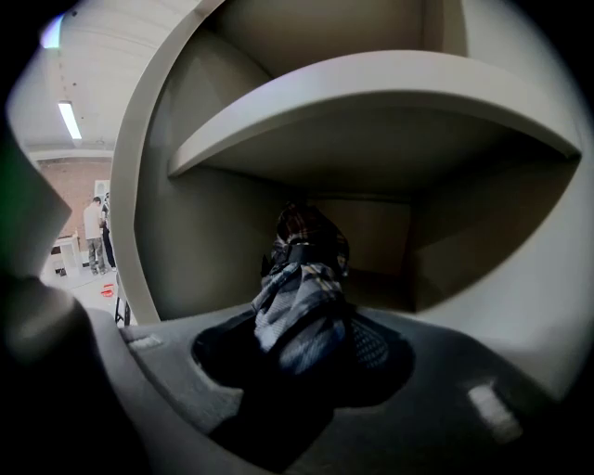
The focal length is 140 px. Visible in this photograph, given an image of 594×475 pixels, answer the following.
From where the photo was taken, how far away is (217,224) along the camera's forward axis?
175mm

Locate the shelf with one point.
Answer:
(371, 83)

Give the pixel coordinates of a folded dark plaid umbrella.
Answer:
(302, 288)

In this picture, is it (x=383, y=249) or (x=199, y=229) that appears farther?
(x=383, y=249)

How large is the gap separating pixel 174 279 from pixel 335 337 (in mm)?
173

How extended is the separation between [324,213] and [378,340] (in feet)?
1.226

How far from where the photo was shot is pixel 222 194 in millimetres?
174

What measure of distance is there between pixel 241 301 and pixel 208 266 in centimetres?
9.9

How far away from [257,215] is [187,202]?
12.2 centimetres

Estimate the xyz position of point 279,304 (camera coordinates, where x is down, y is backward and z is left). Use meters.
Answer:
(0.048, -0.090, 0.013)

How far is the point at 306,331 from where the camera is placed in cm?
7.9

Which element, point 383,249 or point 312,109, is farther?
point 383,249

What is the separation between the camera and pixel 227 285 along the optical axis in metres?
0.200

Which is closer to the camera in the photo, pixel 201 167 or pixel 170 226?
pixel 170 226

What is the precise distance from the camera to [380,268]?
352 mm

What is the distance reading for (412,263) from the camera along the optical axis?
250mm

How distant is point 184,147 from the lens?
0.285 ft

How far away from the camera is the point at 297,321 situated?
8.0cm

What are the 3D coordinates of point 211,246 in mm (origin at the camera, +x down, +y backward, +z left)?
(15, -170, 118)
